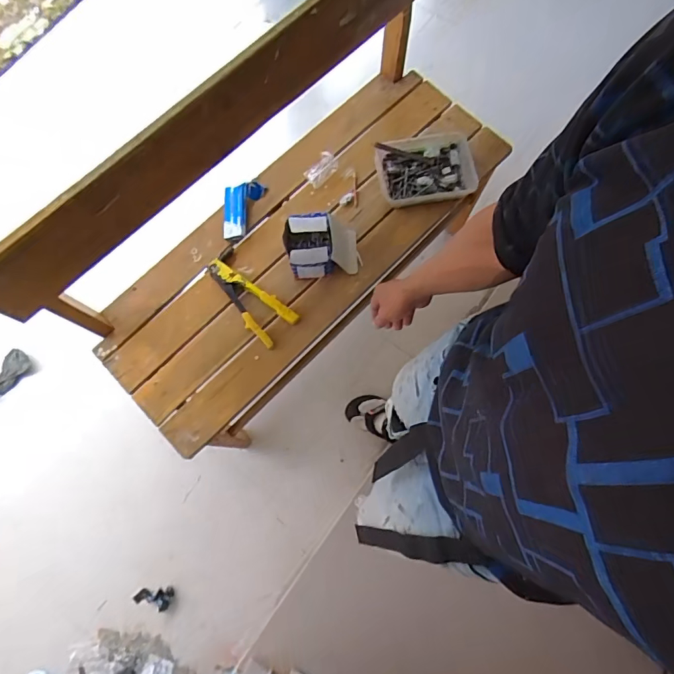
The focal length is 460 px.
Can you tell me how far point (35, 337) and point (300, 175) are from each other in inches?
40.13

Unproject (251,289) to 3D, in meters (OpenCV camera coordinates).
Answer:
(-0.200, -0.111, 1.077)

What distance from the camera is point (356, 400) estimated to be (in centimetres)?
143.0

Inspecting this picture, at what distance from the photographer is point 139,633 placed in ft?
4.203

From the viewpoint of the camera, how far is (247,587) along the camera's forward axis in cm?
132.2

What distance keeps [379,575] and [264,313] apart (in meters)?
0.856

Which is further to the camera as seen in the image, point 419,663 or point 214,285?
point 419,663

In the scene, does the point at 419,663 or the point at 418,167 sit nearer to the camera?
the point at 418,167

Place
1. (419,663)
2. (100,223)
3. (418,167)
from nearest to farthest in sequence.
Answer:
(100,223), (418,167), (419,663)

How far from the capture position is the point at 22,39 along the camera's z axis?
198.4cm

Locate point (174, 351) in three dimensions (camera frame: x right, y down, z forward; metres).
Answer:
(-0.369, 0.034, 1.042)

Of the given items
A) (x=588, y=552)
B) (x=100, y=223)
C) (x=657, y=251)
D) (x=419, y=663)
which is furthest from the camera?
(x=419, y=663)

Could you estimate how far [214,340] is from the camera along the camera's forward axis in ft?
3.437

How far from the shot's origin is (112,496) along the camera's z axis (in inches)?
52.94

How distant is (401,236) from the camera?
1099mm

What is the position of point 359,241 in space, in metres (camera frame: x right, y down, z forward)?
(0.056, -0.236, 1.129)

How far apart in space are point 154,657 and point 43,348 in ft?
3.192

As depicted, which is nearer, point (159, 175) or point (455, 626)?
point (159, 175)

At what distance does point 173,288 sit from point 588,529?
1042 mm

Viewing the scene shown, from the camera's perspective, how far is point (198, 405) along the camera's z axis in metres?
1.015

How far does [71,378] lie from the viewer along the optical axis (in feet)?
4.665

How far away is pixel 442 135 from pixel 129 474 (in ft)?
4.225

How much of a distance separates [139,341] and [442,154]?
86.6 centimetres
